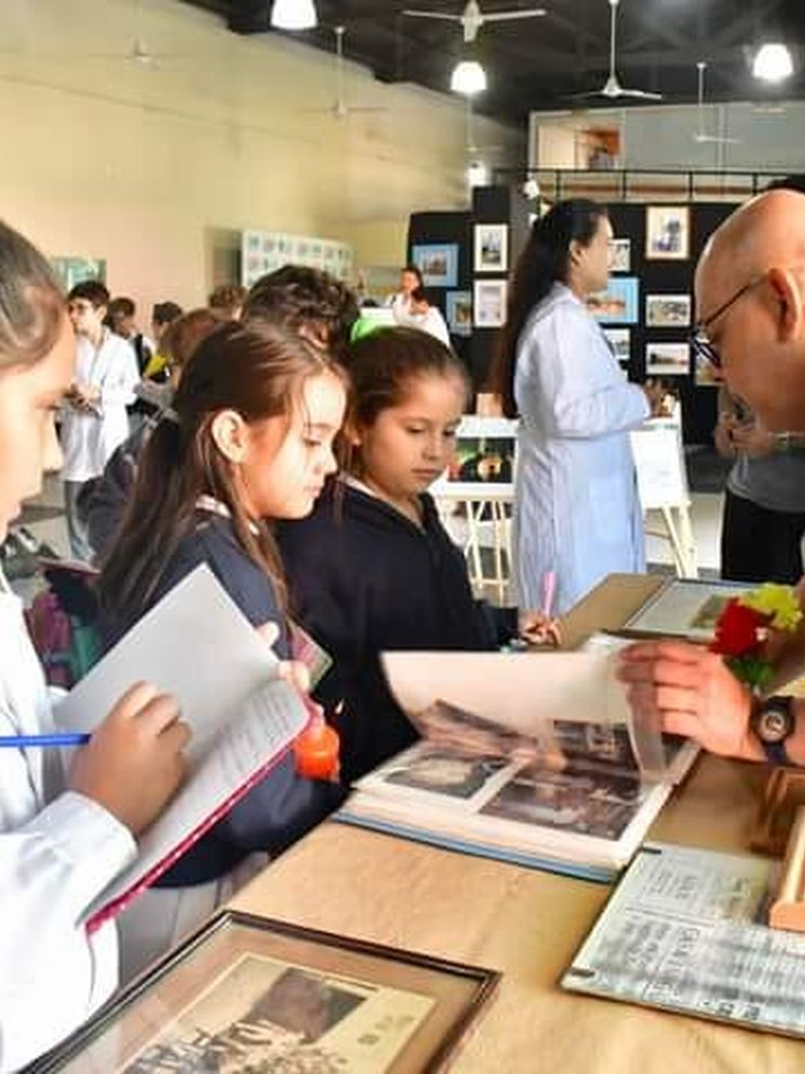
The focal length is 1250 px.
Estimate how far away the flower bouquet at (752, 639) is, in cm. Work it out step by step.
Edge pixels: (788, 585), (741, 682)
Actual size ≈ 11.1 cm
Size in the image = √((788 − 741)² + (682 − 585)²) = 108 px
Distance = focal length × actual size / size in the image = 1250 × 11.1 / 108 = 128.5 cm
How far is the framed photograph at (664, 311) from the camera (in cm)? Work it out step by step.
Edge pixels: (643, 311), (691, 311)
Actual size ≈ 37.6 cm
Size in the image = 691 − 643 = 48 px
Distance = focal length × actual size / size in the image = 1250 × 37.6 / 48 = 979.2 cm
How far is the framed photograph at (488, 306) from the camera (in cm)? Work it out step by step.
Edge pixels: (490, 279), (490, 328)
Actual size ≈ 34.8 cm
Size in the image = 328 − 279 = 49 px
Distance = focal length × actual size / size in the image = 1250 × 34.8 / 49 = 887.8 cm
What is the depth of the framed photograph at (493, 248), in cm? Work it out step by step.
Edge pixels: (490, 223), (490, 273)
Actual size ≈ 34.6 cm
Size in the image = 273 − 223 = 50 px
Distance = focal length × actual size / size in the image = 1250 × 34.6 / 50 = 865.0 cm
